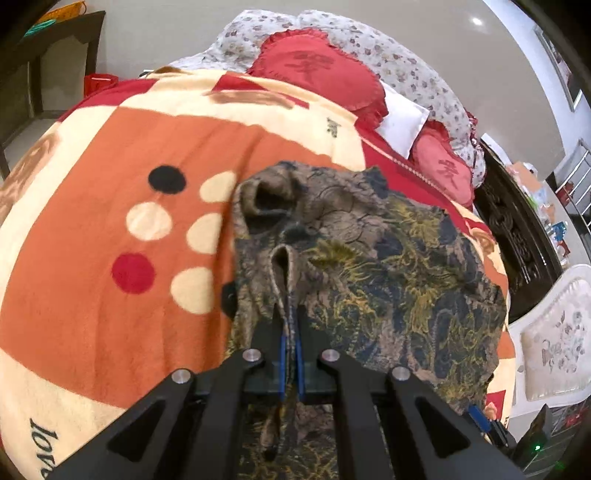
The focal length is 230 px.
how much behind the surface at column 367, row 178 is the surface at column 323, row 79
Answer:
24.3 cm
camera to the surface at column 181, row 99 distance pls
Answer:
21.0 cm
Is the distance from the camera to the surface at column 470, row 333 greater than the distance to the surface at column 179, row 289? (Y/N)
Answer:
Y
